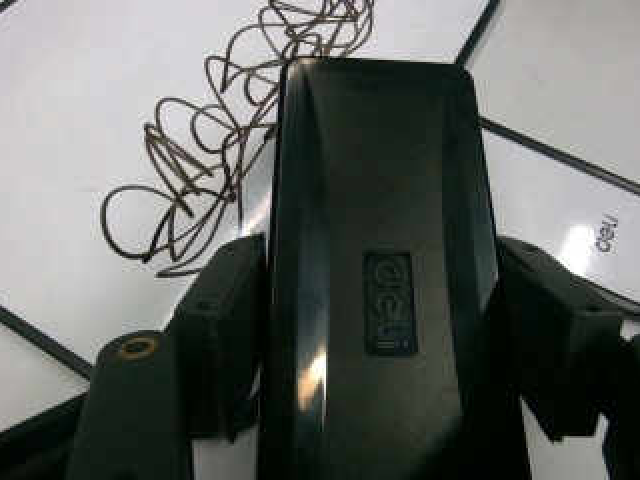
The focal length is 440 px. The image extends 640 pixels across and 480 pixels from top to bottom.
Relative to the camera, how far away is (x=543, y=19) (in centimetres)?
16.6

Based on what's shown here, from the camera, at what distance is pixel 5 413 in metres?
0.11

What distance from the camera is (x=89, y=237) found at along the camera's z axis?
12.6 centimetres

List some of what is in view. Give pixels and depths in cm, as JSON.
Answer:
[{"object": "black whiteboard eraser", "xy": [379, 249], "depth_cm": 8.1}, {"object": "scribble", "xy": [215, 151], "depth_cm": 13.7}]

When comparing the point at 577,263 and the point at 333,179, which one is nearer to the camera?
the point at 333,179

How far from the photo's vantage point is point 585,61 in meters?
0.16

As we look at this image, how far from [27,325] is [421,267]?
102 mm

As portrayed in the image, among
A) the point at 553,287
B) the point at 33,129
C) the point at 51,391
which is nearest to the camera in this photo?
the point at 553,287

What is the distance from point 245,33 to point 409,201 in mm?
111

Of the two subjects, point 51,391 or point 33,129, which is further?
point 33,129

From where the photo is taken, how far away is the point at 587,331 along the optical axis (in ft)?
0.20

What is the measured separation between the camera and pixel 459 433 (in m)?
0.07

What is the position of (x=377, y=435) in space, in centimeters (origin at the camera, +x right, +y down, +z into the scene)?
(0.9, 3.1, 7.0)

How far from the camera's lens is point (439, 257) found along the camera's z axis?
8.1 centimetres

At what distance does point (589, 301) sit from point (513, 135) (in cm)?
8.8

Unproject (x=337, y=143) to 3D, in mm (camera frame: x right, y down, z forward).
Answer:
(4, -20, 88)

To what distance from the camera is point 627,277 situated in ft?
0.38

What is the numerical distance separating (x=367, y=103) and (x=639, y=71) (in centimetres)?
12.9
